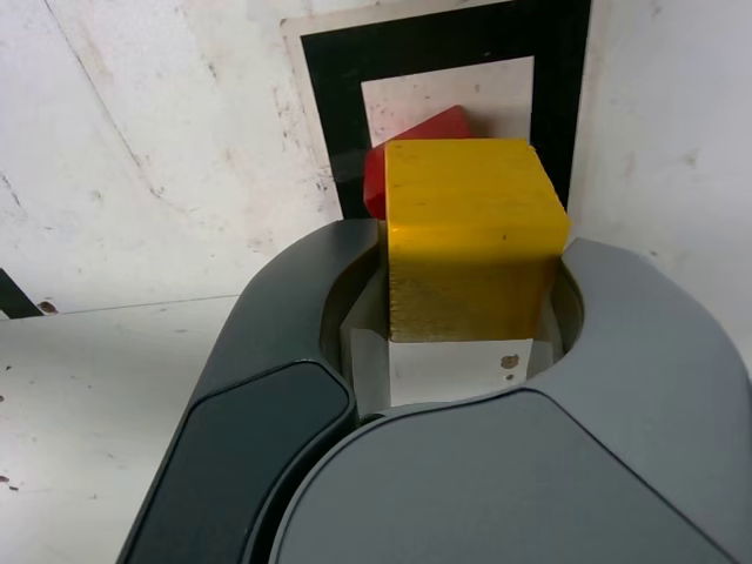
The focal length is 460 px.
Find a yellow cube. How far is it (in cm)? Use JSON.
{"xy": [478, 223], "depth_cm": 9.4}
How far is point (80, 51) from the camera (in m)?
0.155
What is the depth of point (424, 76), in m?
0.161
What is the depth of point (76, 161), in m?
0.180
